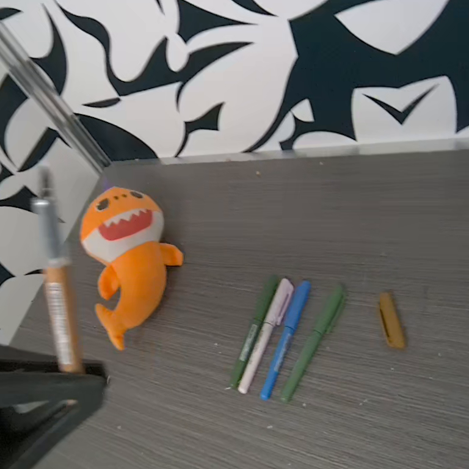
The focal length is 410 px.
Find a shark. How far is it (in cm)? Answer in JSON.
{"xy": [132, 272], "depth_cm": 57.0}
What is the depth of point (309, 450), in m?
0.405
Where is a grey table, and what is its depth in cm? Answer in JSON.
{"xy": [462, 457], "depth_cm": 34.8}
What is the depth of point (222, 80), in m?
0.614
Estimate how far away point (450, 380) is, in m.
0.382
